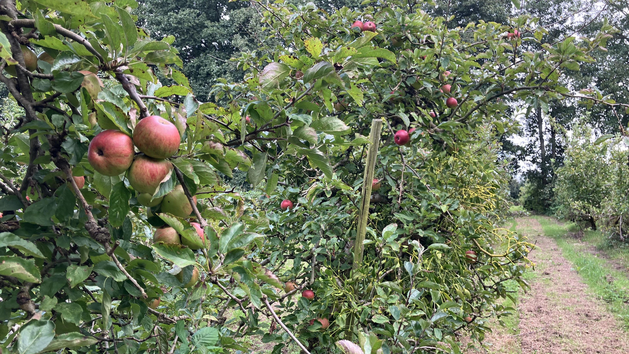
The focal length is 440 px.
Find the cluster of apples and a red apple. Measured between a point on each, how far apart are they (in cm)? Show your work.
Cluster of apples: at (146, 172), depth: about 66.6 cm
Red apple: at (157, 137), depth: about 64.9 cm
Difference in the image plane: about 5.5 cm
Depth difference = 66.6 - 64.9 = 1.7 cm
Distance = sqrt(difference in the image plane^2 + depth difference^2) = sqrt(5.5^2 + 1.7^2) = 5.8 cm
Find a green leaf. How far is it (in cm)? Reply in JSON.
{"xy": [70, 341], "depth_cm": 64.2}
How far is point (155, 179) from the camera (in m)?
0.664
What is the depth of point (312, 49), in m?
0.895
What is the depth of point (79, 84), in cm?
70.4
